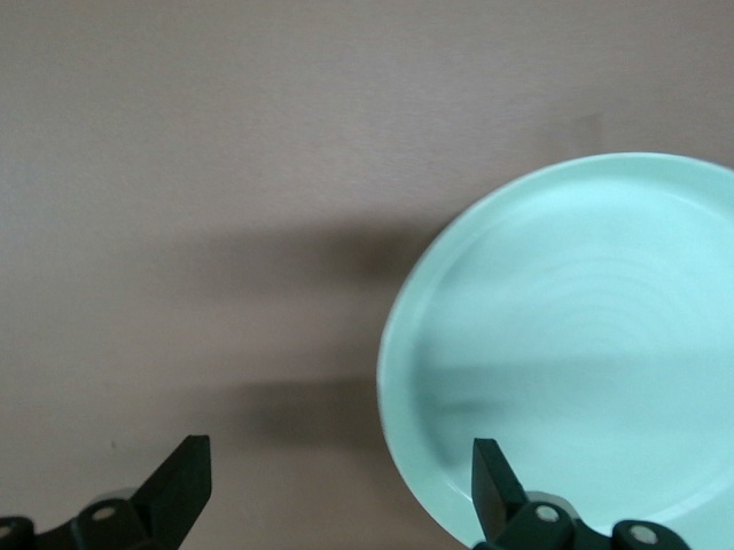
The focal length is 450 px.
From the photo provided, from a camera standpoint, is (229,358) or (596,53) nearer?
(596,53)

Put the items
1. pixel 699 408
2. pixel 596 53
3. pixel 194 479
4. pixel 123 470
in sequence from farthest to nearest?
pixel 123 470 > pixel 699 408 > pixel 596 53 > pixel 194 479

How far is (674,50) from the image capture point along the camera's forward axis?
169 millimetres

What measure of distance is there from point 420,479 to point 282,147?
16.0 cm

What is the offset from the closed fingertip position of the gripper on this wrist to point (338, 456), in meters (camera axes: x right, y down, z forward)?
(-0.005, 0.022, 0.048)

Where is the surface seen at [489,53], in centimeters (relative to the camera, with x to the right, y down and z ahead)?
(4.6, -8.9, 17.3)

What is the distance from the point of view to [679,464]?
0.200m

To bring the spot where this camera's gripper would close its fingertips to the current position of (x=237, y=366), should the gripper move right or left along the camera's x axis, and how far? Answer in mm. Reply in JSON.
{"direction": "left", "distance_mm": 51}

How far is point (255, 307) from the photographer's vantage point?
19.9 centimetres

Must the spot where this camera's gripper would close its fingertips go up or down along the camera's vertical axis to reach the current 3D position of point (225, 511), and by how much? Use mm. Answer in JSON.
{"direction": "down", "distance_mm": 54}

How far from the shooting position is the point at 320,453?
0.696ft

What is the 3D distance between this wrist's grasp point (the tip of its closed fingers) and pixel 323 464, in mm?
57

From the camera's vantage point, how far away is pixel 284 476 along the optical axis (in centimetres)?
21.6

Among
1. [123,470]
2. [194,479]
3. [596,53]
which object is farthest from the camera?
[123,470]

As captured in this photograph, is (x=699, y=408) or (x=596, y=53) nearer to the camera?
(x=596, y=53)

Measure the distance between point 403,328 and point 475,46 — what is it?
0.117 m

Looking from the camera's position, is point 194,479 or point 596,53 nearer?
point 194,479

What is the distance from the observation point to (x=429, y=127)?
18.0cm

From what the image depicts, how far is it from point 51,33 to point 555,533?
0.813 feet

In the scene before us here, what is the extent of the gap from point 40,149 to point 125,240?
0.171 feet

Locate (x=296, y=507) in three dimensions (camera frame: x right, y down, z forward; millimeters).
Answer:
(-37, 113, 219)

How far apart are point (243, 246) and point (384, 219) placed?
2.47 inches

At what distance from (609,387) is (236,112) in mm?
199

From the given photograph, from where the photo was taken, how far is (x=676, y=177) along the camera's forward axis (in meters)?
0.171

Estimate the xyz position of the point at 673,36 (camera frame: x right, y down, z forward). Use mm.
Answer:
(115, -93, 168)

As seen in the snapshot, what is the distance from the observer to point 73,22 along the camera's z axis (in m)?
0.180

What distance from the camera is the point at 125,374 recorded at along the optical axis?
210mm
